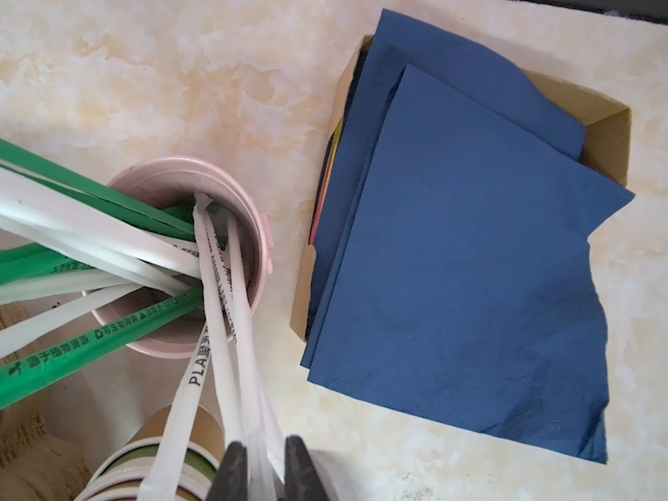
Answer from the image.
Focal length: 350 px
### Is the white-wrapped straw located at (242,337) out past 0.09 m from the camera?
Yes.

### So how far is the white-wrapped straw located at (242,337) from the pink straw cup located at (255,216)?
6.2 cm.

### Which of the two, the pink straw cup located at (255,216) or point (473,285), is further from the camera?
Point (473,285).

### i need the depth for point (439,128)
25.2 cm.

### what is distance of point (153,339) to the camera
16.7 cm.

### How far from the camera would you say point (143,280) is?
16.5 cm.

